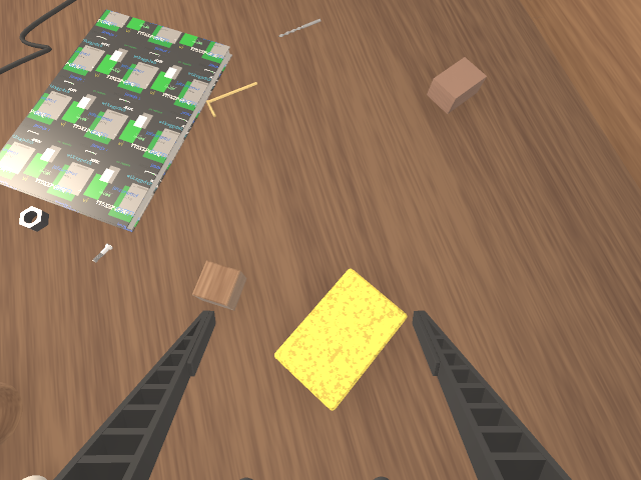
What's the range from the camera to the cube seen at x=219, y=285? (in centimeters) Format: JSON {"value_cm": 29.8}
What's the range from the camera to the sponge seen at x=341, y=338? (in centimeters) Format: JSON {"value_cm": 29.0}
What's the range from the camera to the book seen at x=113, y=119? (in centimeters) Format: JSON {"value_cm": 36.8}
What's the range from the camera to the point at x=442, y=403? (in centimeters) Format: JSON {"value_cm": 30.0}
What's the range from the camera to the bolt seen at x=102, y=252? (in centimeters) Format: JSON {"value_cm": 33.2}
